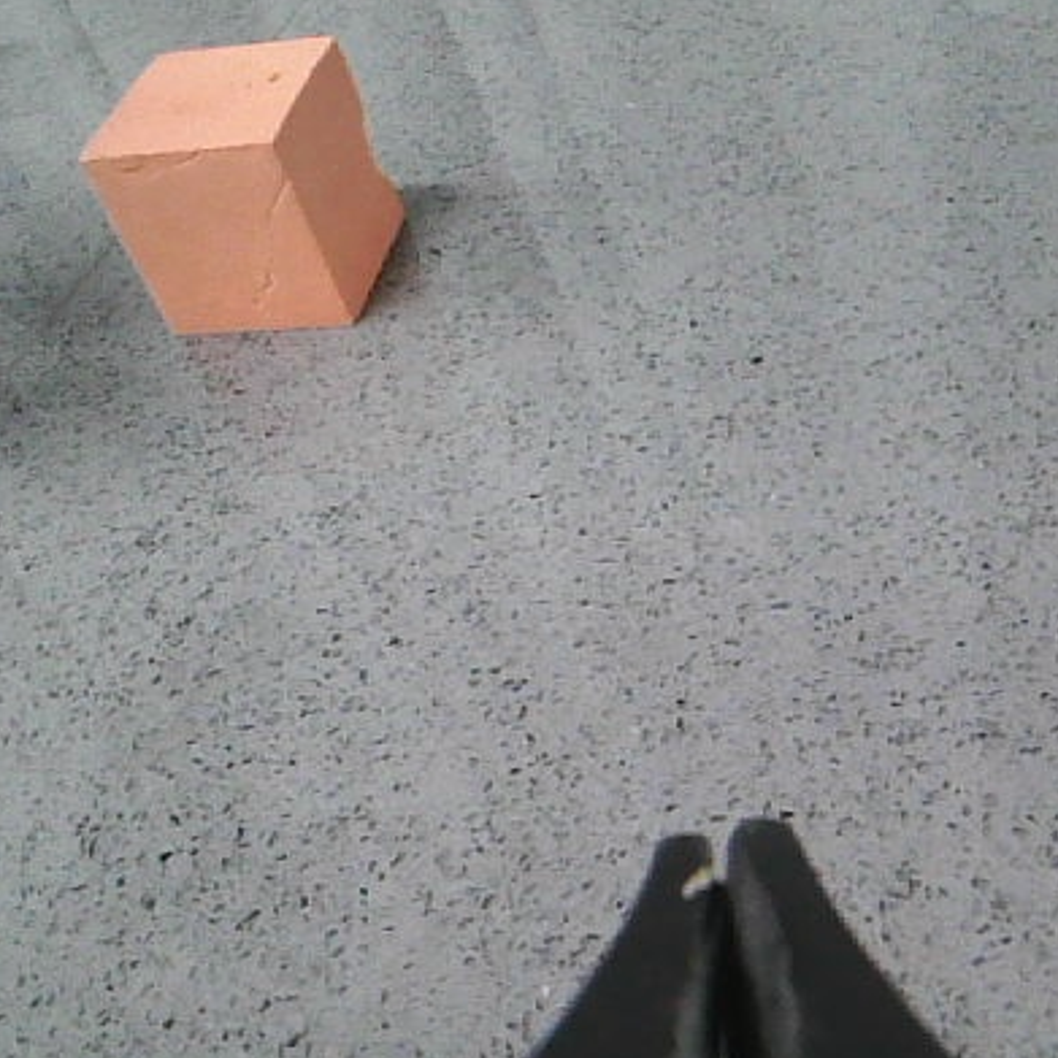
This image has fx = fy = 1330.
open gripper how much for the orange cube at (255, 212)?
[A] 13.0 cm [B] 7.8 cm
[B]
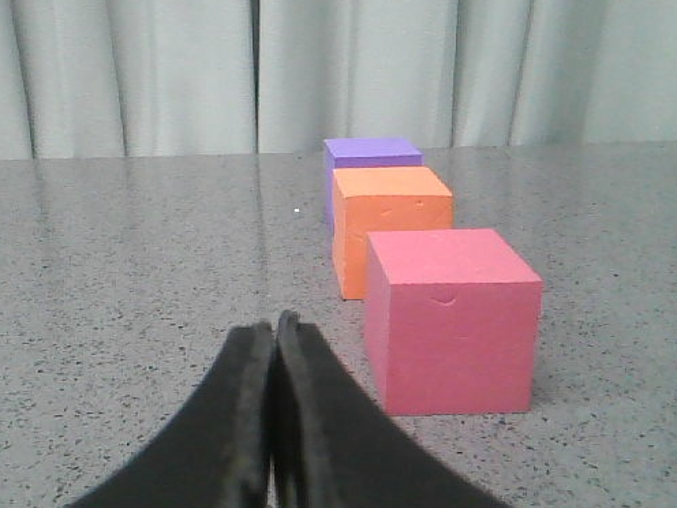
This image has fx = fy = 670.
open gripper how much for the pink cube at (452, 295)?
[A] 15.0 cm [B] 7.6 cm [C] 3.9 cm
[B]
